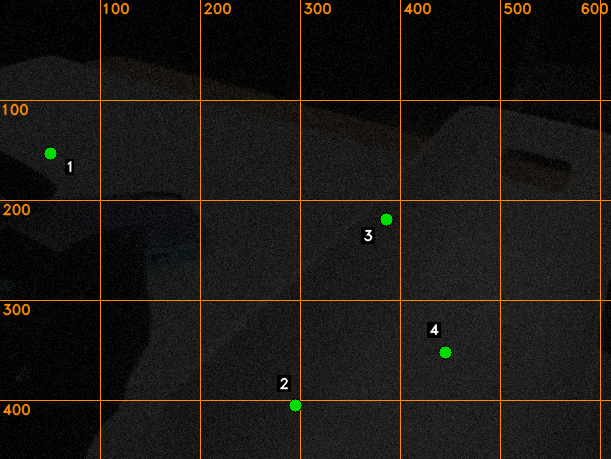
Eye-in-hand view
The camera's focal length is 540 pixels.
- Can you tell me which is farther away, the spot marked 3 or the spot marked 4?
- the spot marked 4
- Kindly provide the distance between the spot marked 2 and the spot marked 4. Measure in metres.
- 0.099 m
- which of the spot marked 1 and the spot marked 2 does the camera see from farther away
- the spot marked 1
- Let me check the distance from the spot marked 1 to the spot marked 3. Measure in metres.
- 0.341 m
